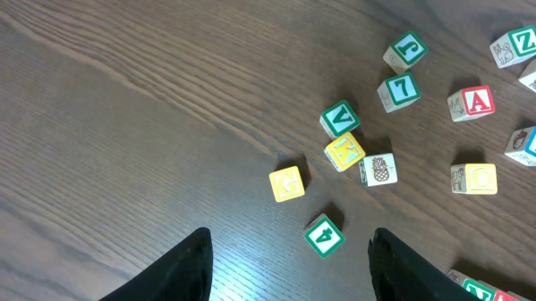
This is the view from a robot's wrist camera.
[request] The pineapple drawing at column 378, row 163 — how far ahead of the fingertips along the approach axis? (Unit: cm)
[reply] The pineapple drawing at column 378, row 163 is 18.1cm ahead.
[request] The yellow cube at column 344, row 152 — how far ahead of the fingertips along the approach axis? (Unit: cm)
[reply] The yellow cube at column 344, row 152 is 18.9cm ahead.
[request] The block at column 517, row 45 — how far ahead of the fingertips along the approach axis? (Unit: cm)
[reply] The block at column 517, row 45 is 24.7cm ahead.
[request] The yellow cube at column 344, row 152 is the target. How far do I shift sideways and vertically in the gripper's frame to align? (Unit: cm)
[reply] Move the gripper 5.7cm right and 6.6cm down.
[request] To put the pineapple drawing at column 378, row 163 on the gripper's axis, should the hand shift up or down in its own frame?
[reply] It's down in the gripper's frame.
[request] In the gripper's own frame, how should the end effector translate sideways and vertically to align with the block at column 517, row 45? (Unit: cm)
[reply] The gripper should go 24.1cm right and 3.1cm up.
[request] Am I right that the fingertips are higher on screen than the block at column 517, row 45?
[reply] No.
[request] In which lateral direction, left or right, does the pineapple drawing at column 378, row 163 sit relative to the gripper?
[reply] Confirmed: right.
